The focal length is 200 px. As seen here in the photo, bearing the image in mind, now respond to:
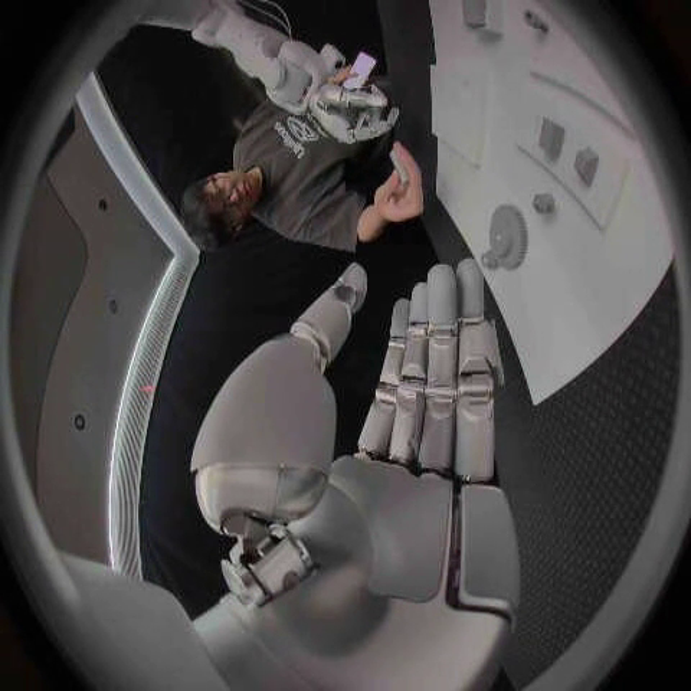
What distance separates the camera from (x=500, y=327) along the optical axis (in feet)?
0.67

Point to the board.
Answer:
(576,318)

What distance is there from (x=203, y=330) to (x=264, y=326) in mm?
480

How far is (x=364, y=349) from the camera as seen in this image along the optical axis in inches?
24.06

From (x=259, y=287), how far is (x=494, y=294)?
0.85 meters

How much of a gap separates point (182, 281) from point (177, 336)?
1.302 ft

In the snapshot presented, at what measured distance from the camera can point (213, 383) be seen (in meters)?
0.74

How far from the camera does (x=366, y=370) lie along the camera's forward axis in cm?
58.7

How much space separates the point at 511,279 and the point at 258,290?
87.5 centimetres

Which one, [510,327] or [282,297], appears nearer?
[510,327]

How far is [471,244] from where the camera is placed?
0.23 meters

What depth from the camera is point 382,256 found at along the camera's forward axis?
0.65 m

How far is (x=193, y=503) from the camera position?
0.60 meters

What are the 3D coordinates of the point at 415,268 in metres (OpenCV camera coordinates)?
(0.211, -0.201, 0.590)

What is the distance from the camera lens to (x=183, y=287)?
1176mm

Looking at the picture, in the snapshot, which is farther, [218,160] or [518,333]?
[218,160]

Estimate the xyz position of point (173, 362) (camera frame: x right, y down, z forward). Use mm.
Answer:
(-1093, 73, 950)

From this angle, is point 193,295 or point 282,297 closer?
point 282,297
